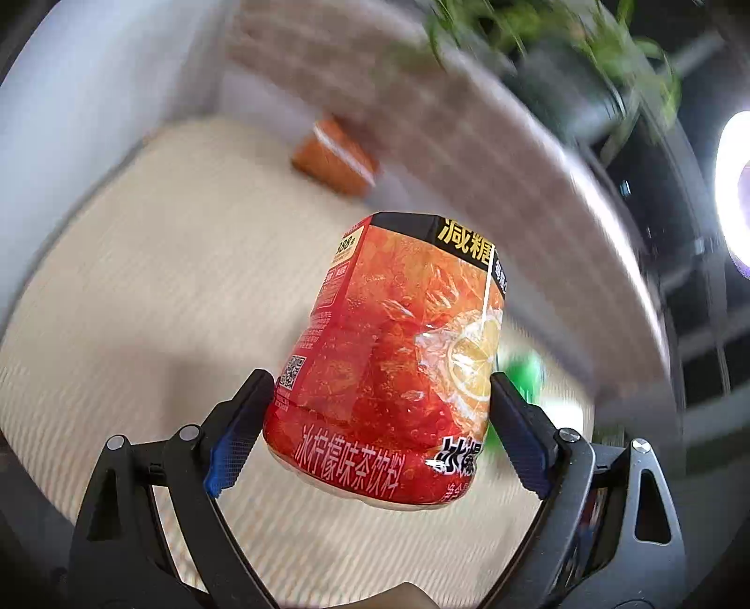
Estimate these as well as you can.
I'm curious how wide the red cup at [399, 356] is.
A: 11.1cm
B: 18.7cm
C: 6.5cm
C
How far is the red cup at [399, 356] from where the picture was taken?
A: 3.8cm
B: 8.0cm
B
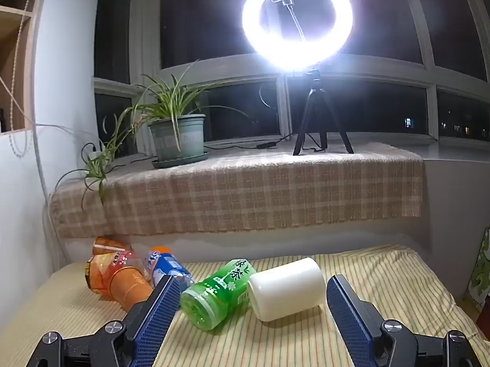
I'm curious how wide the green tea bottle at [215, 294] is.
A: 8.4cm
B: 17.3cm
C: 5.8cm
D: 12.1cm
C
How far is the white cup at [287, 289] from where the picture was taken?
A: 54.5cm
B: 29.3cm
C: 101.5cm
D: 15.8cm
B
